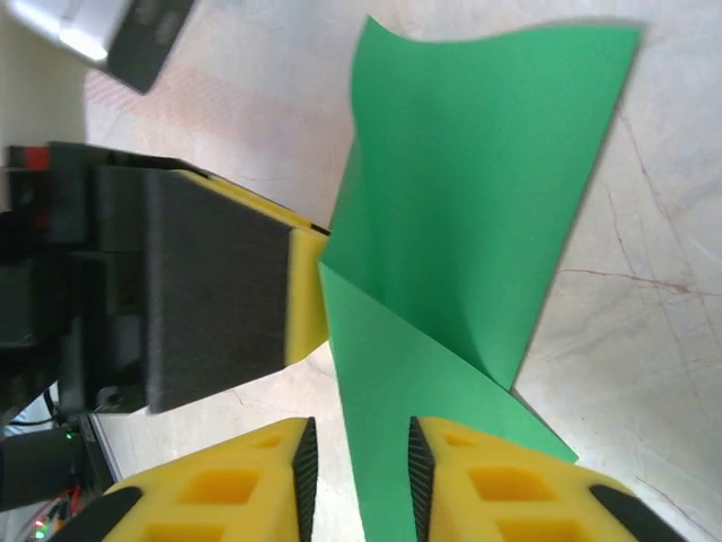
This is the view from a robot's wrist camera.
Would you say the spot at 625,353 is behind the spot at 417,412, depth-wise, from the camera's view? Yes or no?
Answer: No
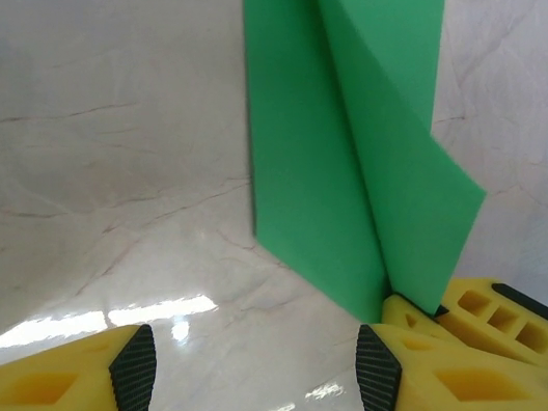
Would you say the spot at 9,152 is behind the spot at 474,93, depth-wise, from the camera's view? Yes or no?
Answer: No
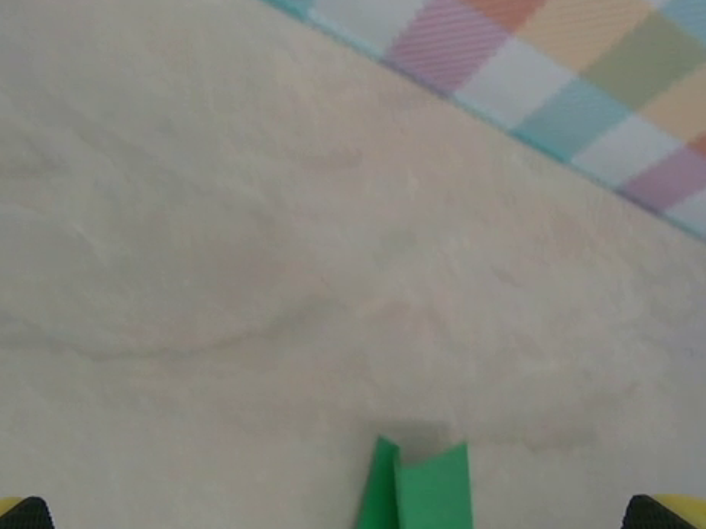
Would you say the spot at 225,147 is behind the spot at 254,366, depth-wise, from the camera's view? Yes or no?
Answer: Yes
